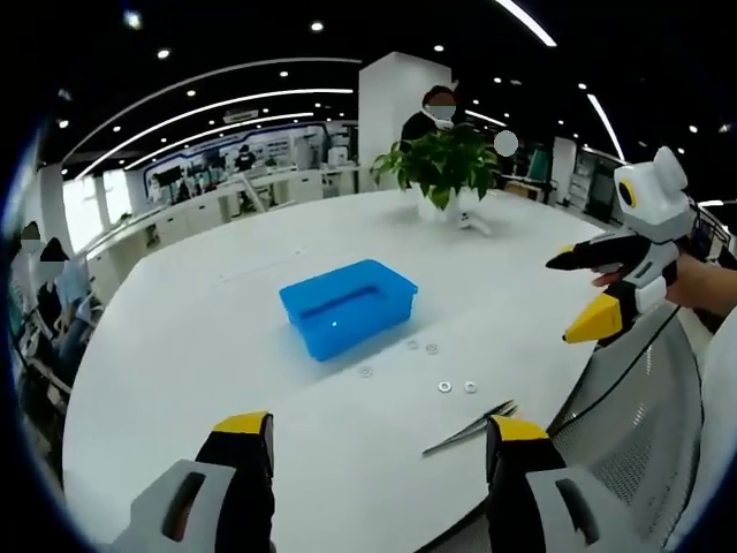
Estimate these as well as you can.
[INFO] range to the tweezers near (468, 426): 21.9 cm
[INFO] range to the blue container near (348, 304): 38.8 cm
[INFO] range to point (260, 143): 385.4 cm
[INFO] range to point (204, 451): 5.8 cm
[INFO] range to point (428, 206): 73.8 cm
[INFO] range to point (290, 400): 24.7 cm
